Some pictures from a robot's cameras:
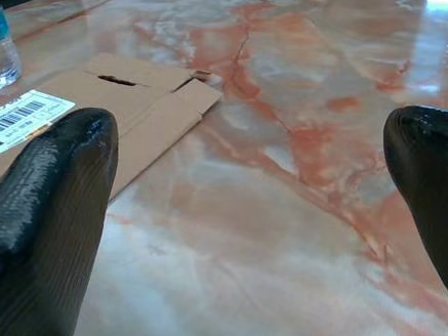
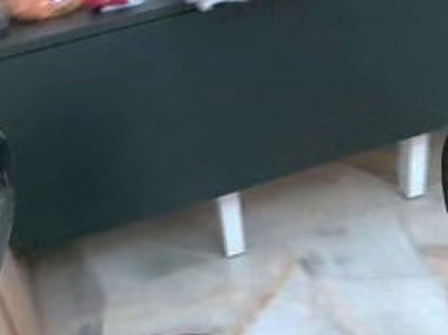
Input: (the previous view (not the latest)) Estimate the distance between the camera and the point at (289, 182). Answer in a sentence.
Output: The distance between the camera and the point at (289, 182) comes out to 9.1 in.
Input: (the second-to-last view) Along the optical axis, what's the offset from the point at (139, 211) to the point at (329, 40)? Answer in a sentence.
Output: Subtracting the depth of the point at (139, 211) from that of the point at (329, 40) gives 7.3 in.
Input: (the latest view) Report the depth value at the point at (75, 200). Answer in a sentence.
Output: From the lens, the point at (75, 200) is about 39.4 in away.
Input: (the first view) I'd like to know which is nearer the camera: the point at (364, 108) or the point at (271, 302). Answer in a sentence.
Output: For the point at (364, 108) versus the point at (271, 302), closer to the camera is the point at (271, 302).
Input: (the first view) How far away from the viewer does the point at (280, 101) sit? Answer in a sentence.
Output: The z-distance from the camera to the point at (280, 101) is 11.9 in.
